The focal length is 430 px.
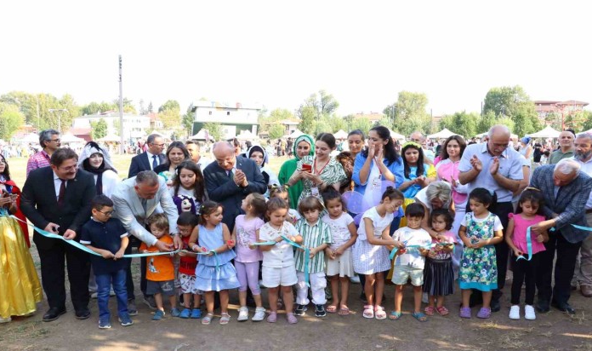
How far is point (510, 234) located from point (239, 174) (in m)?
2.96

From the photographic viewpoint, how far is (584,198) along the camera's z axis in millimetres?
4402

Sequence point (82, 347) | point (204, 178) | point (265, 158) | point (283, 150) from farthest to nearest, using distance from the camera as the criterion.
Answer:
point (283, 150), point (265, 158), point (204, 178), point (82, 347)

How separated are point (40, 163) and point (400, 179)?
4583 millimetres

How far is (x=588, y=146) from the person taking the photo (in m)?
5.78

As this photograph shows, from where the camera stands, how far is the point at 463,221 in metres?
4.58

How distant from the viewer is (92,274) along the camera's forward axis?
546 cm

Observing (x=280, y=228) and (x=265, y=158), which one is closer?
(x=280, y=228)

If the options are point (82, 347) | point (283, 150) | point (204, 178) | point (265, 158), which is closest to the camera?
point (82, 347)

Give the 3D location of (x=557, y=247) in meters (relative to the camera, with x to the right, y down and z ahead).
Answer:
(2.82, 0.78, 4.64)

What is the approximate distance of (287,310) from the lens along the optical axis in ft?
15.0

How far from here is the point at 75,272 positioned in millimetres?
4568

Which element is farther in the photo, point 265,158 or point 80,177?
point 265,158

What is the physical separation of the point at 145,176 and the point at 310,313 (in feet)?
7.43

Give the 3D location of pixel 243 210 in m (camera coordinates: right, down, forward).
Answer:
(-0.59, 0.40, 4.89)

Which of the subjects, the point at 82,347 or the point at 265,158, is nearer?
the point at 82,347

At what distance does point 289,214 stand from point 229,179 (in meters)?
0.79

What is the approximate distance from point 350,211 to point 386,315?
123 cm

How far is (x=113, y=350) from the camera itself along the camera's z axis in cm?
392

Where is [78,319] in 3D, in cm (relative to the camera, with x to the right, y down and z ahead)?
(-229, 151, 458)

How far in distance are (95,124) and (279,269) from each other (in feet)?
266

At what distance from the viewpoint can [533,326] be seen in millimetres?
4283

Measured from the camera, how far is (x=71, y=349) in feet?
12.9
